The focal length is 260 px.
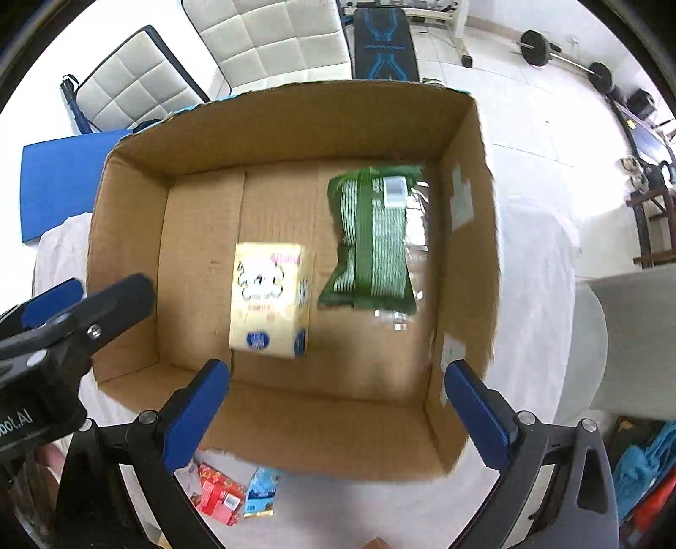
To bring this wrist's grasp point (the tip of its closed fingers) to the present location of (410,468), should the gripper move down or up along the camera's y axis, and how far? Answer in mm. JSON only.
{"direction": "down", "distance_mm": 80}

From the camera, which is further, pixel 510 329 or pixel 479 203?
pixel 510 329

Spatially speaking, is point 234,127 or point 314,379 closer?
point 234,127

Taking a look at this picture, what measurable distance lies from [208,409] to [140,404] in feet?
0.52

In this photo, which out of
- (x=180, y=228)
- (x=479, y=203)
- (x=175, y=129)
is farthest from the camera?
(x=180, y=228)

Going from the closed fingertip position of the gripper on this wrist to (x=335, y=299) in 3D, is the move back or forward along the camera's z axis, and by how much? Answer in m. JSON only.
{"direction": "forward", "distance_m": 0.090}

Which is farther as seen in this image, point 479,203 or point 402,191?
point 402,191

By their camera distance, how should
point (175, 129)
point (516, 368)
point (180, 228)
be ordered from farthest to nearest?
point (180, 228), point (516, 368), point (175, 129)

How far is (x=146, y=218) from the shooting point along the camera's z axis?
23.7 centimetres

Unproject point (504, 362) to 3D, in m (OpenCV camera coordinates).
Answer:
(0.170, 0.076, 0.217)

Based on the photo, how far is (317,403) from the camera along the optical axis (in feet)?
0.73

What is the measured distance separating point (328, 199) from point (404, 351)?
15.5 cm

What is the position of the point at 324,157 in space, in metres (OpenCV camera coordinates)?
(-0.012, -0.127, 0.234)

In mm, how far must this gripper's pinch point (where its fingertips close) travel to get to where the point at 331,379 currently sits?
118

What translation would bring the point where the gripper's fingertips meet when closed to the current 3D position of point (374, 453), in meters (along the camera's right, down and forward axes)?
(0.025, 0.077, 0.021)

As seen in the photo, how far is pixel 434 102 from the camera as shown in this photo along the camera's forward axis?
134 mm

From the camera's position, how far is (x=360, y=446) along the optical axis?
159mm

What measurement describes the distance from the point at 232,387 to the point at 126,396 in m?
0.11

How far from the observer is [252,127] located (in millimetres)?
178

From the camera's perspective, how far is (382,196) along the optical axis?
0.613 ft

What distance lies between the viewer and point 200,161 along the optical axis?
8.99 inches

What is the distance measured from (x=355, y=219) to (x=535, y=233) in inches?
7.78

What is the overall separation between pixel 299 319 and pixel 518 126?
1.39 metres

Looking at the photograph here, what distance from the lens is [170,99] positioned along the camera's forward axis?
0.53m

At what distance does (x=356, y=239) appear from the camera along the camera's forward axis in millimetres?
195

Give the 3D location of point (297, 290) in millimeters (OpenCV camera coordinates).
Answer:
(-31, 3, 205)

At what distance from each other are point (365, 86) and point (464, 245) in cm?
12.7
